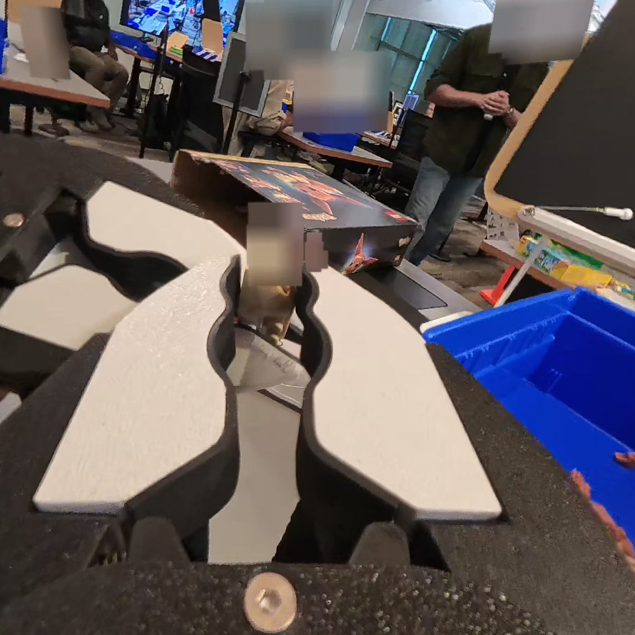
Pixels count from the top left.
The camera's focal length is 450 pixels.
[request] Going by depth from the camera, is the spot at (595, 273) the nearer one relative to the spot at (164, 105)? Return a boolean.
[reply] True
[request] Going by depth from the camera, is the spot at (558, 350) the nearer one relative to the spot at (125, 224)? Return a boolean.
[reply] False
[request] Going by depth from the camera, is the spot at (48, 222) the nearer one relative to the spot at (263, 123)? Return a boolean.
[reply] True
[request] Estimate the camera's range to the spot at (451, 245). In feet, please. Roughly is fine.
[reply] 15 feet.
